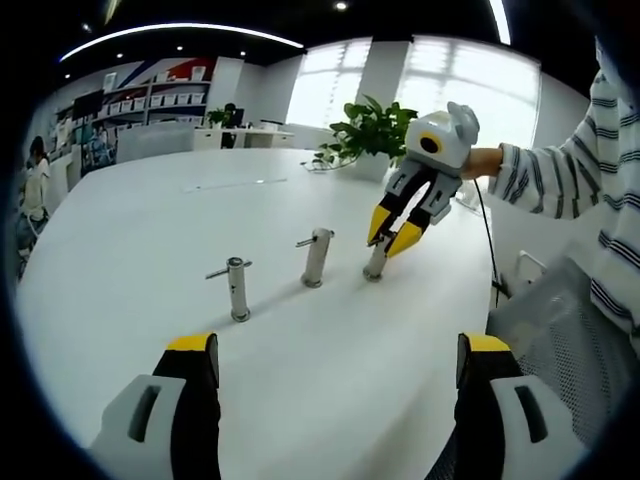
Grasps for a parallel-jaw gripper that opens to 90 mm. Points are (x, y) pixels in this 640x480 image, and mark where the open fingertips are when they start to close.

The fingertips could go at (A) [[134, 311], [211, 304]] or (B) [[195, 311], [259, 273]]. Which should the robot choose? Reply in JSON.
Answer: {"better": "B", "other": "finger_hits_object"}

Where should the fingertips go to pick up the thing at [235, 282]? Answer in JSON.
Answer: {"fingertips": [[192, 319], [266, 271]]}

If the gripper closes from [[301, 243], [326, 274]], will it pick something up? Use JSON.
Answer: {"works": true}

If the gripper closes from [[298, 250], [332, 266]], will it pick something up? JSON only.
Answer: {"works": true}

